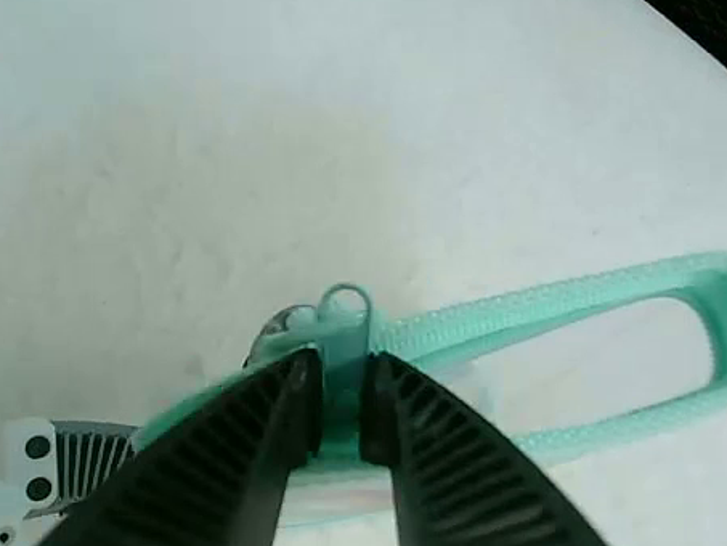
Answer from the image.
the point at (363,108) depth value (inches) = 14
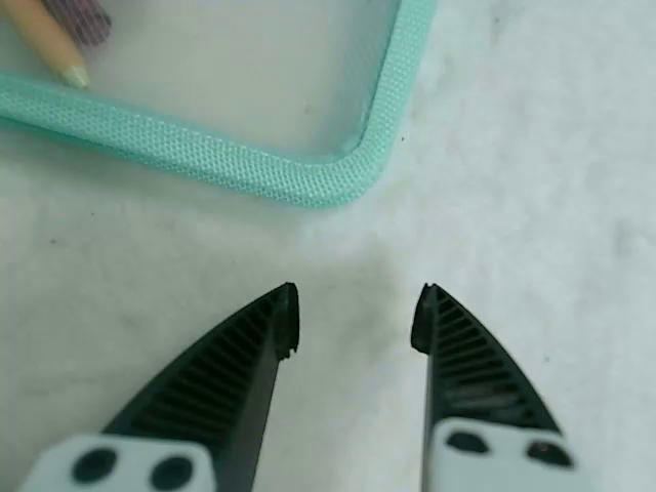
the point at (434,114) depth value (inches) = 7
